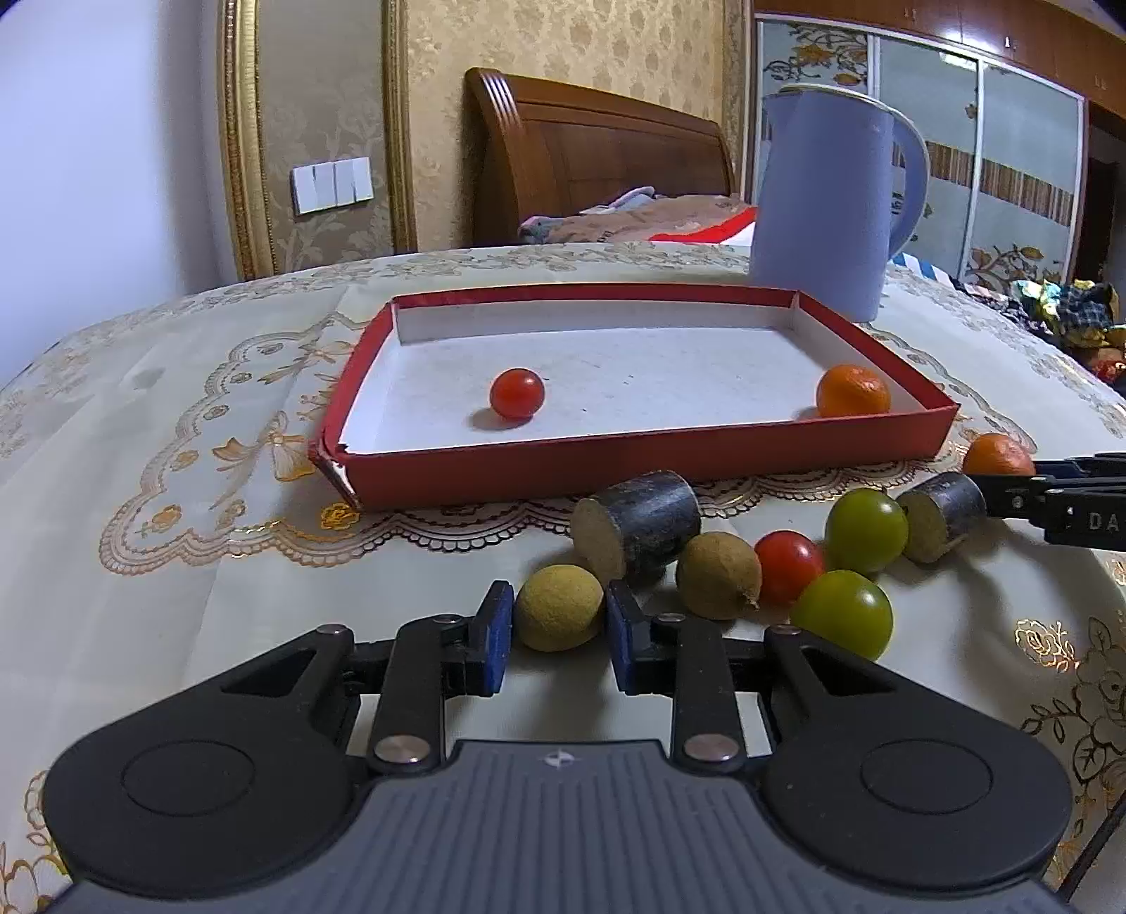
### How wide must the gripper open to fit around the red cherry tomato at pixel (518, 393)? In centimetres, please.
2.7 centimetres.

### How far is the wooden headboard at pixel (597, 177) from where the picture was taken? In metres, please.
1.390 metres.

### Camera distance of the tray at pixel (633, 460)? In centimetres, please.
20.6 centimetres.

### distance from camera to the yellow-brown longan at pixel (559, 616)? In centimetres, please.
14.1 centimetres.

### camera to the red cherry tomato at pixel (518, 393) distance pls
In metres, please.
0.257 metres.

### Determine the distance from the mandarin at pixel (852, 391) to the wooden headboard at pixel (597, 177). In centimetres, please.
140.6 centimetres.

